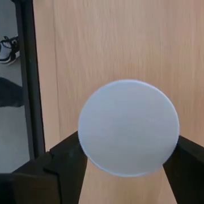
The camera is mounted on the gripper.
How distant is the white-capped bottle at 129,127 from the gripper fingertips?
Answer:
About 0.031 m.
